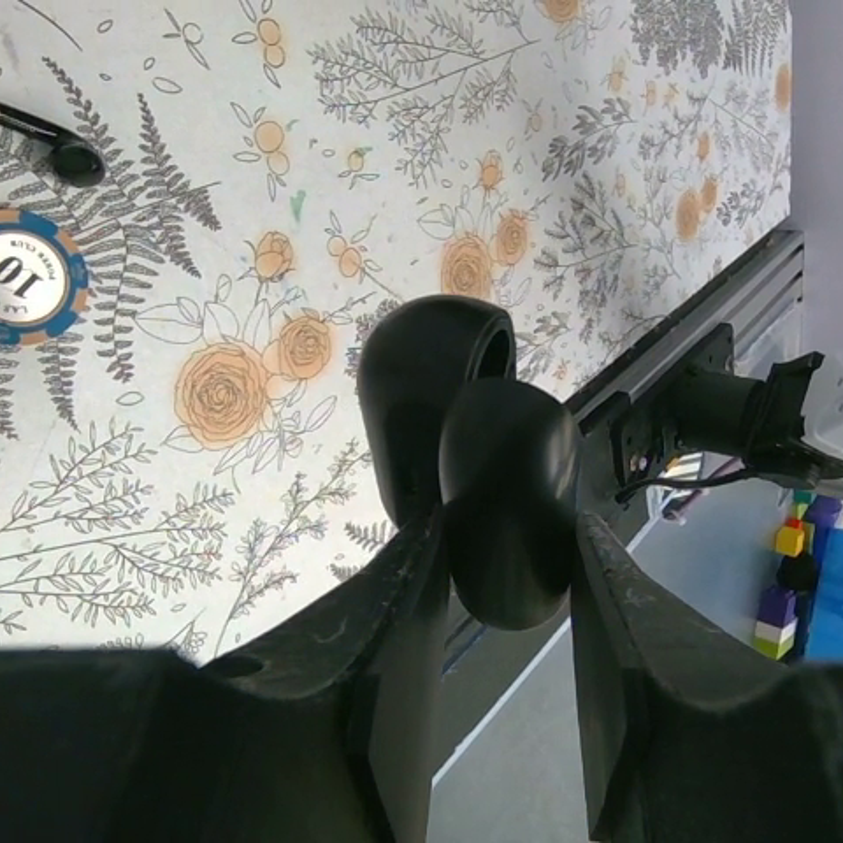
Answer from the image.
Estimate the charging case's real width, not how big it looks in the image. 57 mm
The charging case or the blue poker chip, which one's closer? the charging case
